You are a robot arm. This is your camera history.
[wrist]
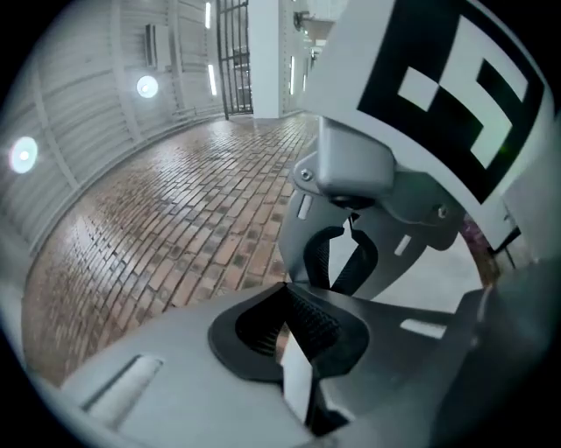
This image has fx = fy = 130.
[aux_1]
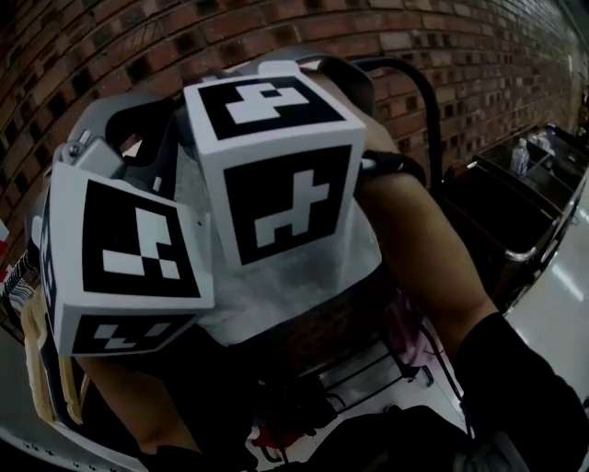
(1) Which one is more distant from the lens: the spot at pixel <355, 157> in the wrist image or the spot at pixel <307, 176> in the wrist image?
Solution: The spot at pixel <307, 176> in the wrist image.
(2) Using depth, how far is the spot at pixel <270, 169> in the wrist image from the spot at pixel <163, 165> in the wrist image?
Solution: Approx. 991 millimeters.
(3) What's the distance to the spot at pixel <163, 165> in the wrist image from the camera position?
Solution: Approx. 874 millimeters.
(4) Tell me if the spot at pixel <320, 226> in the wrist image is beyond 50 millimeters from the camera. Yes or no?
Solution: Yes.
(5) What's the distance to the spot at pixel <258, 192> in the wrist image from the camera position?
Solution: Approx. 599 millimeters.
